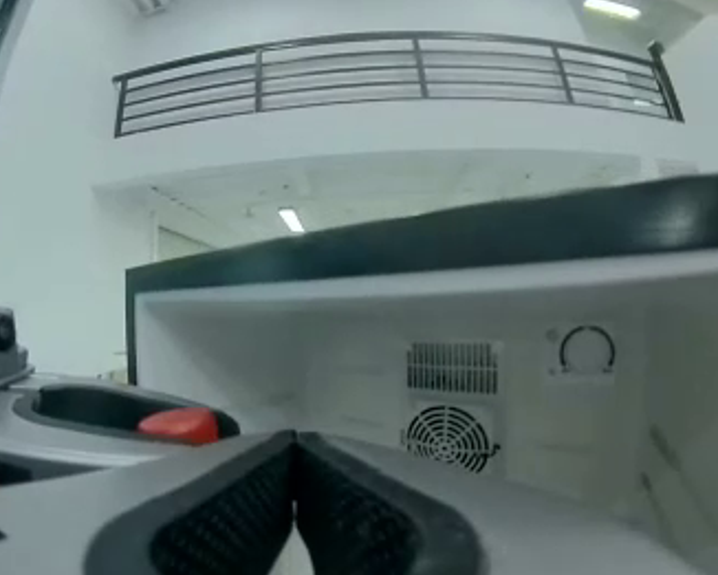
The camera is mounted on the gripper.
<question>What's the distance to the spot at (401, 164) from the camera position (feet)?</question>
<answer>11.3 ft</answer>
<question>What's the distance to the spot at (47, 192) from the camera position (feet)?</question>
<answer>6.3 ft</answer>
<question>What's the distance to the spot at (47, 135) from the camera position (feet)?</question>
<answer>6.0 ft</answer>
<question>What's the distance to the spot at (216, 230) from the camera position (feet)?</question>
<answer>18.5 ft</answer>
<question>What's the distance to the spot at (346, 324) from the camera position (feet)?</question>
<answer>1.2 ft</answer>
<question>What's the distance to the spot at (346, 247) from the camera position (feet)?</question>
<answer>0.4 ft</answer>
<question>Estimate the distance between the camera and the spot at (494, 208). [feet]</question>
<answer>0.3 ft</answer>
